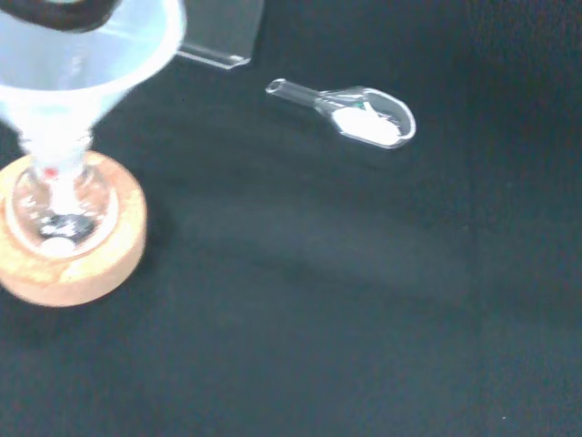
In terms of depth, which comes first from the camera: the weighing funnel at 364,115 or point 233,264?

The closer one is point 233,264.

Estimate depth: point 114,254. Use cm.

27.3 cm.

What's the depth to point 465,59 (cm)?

The camera is 46.6 cm from point 465,59.

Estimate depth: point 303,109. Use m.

Estimated at 0.395 m.

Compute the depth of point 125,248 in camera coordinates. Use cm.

Close to 27.7 cm.

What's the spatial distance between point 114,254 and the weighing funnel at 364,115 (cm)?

Best guess: 20.6 cm.

